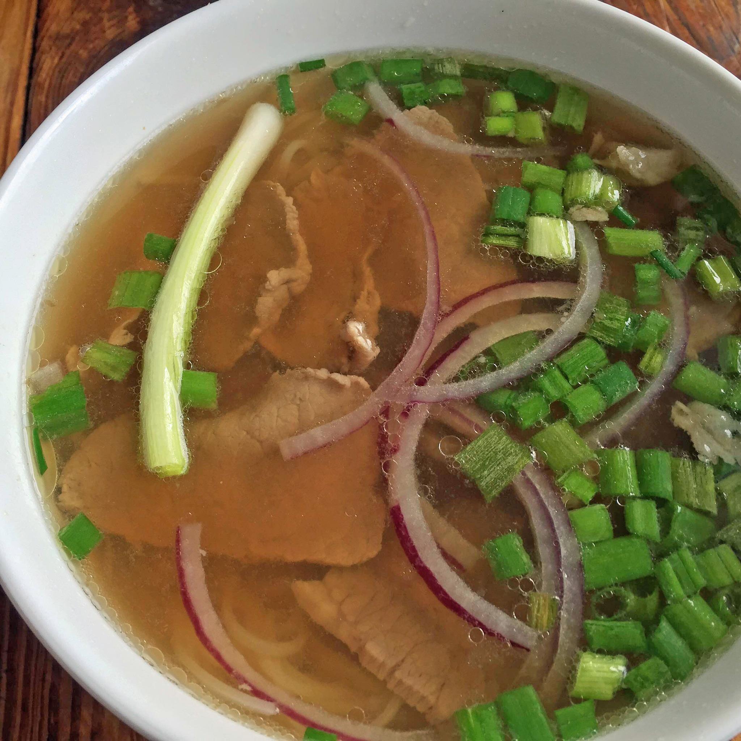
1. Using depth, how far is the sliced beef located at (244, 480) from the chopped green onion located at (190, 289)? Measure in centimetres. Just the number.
4.3
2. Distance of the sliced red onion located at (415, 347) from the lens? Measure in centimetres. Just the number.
19.6
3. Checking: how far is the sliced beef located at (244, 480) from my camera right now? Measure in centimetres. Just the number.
19.0
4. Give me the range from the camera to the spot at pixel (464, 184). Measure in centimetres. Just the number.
20.7
